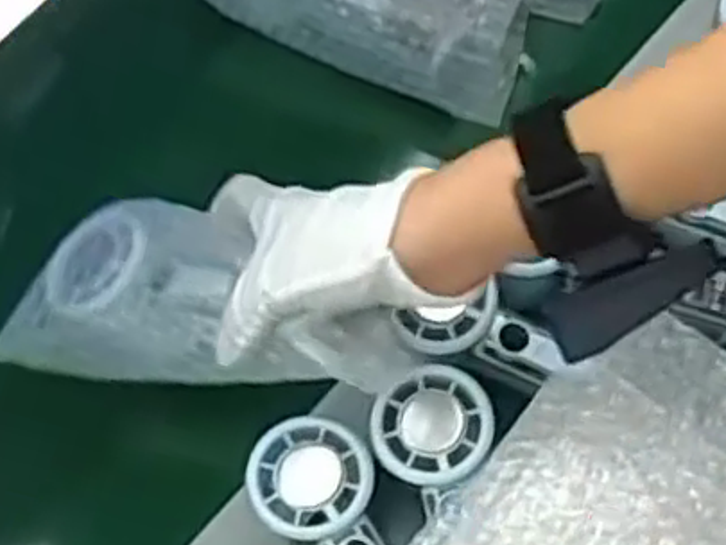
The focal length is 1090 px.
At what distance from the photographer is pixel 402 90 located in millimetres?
652

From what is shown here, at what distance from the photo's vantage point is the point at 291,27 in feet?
2.197

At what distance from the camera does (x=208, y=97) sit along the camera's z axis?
72.9 centimetres

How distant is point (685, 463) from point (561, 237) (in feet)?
0.439

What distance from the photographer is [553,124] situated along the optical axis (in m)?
0.400

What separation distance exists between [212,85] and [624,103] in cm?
39.1

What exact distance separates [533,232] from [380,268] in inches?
2.32

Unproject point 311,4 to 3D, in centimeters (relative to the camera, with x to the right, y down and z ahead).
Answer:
(-2.6, -14.9, 64.3)

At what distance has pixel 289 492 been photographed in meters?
0.506

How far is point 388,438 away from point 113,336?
0.435ft

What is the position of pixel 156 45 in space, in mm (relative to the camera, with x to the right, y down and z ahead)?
(-121, -135, 703)

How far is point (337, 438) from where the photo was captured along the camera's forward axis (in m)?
0.513

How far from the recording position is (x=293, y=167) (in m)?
0.764

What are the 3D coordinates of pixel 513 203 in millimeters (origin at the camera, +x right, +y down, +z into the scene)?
(56, -24, 396)

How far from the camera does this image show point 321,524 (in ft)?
1.637

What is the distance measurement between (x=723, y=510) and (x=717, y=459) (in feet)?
0.081

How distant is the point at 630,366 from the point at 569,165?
15.0cm

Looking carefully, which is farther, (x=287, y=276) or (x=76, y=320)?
(x=76, y=320)

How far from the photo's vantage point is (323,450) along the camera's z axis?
511 millimetres

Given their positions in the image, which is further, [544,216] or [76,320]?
[76,320]
